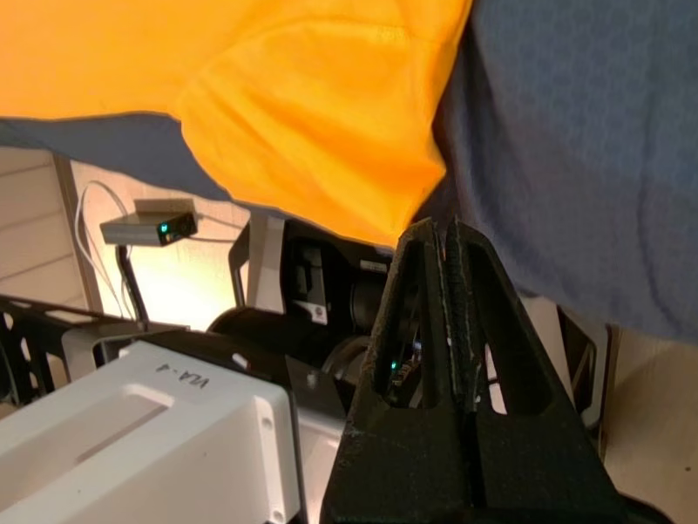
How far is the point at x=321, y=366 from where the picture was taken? Looks like 20.8 inches.
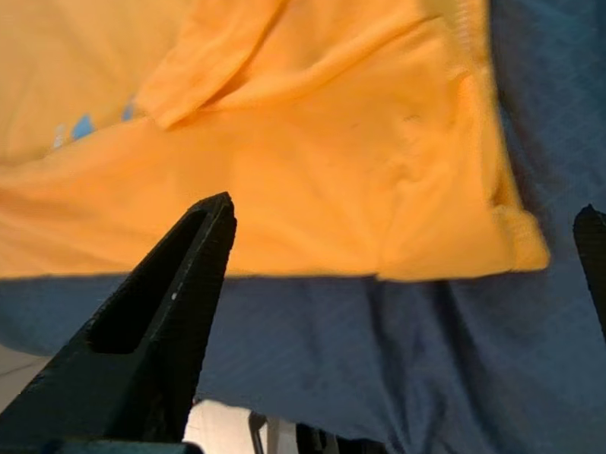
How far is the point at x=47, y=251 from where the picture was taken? Looks like 17.3 inches.
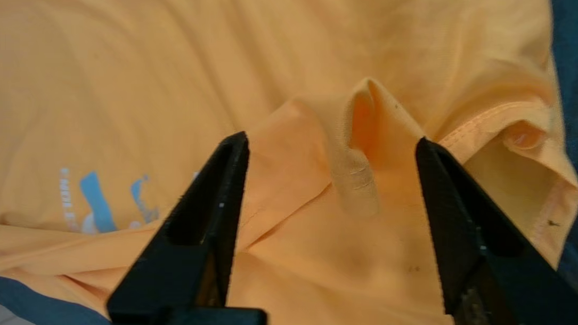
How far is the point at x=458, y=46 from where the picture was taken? Looks like 5.5 inches.
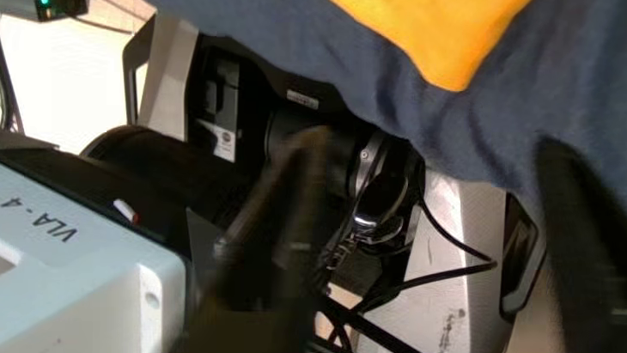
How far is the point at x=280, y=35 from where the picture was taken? Looks like 8.3 inches.
